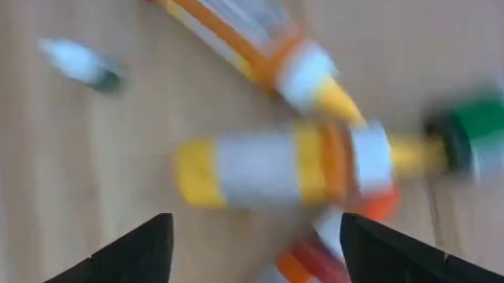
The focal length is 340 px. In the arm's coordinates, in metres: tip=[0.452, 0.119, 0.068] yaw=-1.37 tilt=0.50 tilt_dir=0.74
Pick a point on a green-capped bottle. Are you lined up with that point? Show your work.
Green-capped bottle: at (496, 124)
Spot straight below the gripper: (292, 219)
Gap right in the image ≈ 0.081 m
Gap up in the image ≈ 0.039 m
Image right, in the arm's axes = (cos(yaw), sin(yaw)) = (cos(-1.37), sin(-1.37)) = (0.199, -0.980)
Image up, in the arm's axes = (-sin(yaw), cos(yaw)) = (0.980, 0.199)
Move = gap right * image right + gap up * image up = 0.081 * (0.199, -0.980) + 0.039 * (0.980, 0.199) = (0.054, -0.072) m
Target = tip + move = (0.452, 0.119) + (0.054, -0.072) = (0.506, 0.047) m
Distance to move = sqrt(0.054^2 + (-0.072)^2) = 0.090 m
Lined up (within 0.02 m)? 0.090 >= 0.02, so no
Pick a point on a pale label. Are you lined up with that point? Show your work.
Pale label: at (281, 168)
Spot straight below the gripper: (292, 219)
Gap right in the image ≈ 0.000 m
Gap up in the image ≈ 0.024 m
Image right, in the arm's axes = (cos(yaw), sin(yaw)) = (cos(-1.37), sin(-1.37)) = (0.199, -0.980)
Image up, in the arm's axes = (-sin(yaw), cos(yaw)) = (0.980, 0.199)
Move = gap right * image right + gap up * image up = 0.000 * (0.199, -0.980) + 0.024 * (0.980, 0.199) = (0.024, 0.005) m
Target = tip + move = (0.452, 0.119) + (0.024, 0.005) = (0.476, 0.124) m
Distance to move = sqrt(0.024^2 + 0.005^2) = 0.025 m
Lined up (within 0.02 m)? 0.025 >= 0.02, so no
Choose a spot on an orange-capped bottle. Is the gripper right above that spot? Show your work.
Orange-capped bottle: at (245, 34)
Spot straight below the gripper: (292, 219)
Gap right in the image ≈ -0.015 m
Gap up in the image ≈ 0.082 m
Image right, in the arm's axes = (cos(yaw), sin(yaw)) = (cos(-1.37), sin(-1.37)) = (0.199, -0.980)
Image up, in the arm's axes = (-sin(yaw), cos(yaw)) = (0.980, 0.199)
Move = gap right * image right + gap up * image up = -0.015 * (0.199, -0.980) + 0.082 * (0.980, 0.199) = (0.077, 0.031) m
Target = tip + move = (0.452, 0.119) + (0.077, 0.031) = (0.529, 0.150) m
Distance to move = sqrt(0.077^2 + 0.031^2) = 0.083 m
Lined up (within 0.02 m)? 0.083 >= 0.02, so no
